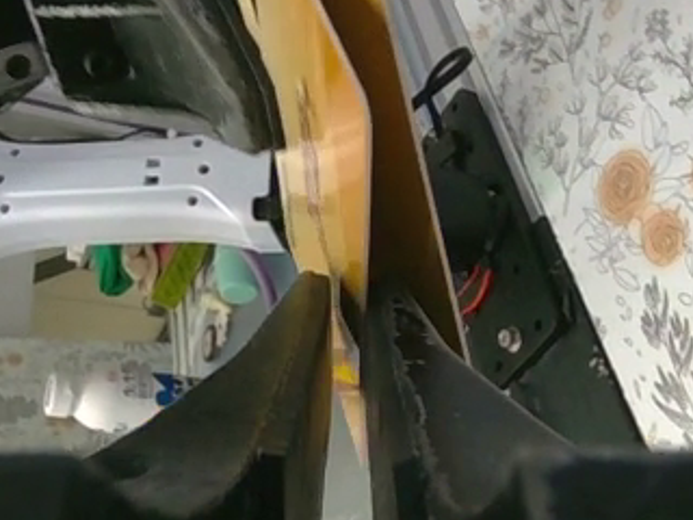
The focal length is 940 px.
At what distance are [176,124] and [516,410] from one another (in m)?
0.124

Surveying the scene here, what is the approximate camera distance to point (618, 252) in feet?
1.587

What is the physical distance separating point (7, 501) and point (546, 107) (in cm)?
54.4

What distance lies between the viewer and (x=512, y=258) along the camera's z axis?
1.795 feet

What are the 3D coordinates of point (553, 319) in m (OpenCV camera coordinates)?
(0.111, 0.031, 0.508)

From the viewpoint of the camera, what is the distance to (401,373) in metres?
0.101

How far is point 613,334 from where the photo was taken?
1.568 feet

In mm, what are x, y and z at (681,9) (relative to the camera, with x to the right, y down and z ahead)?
(171, -128, 468)

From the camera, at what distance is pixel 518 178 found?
566 mm

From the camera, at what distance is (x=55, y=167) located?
0.523 metres

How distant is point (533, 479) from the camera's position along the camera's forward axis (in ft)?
0.134

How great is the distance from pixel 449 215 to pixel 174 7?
1.395 feet

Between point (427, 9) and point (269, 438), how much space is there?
656 millimetres

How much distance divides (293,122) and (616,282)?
36.1cm

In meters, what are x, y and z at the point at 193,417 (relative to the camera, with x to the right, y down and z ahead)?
(-0.014, 0.014, 0.087)

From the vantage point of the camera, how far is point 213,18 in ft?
0.525

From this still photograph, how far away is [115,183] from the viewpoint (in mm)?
514
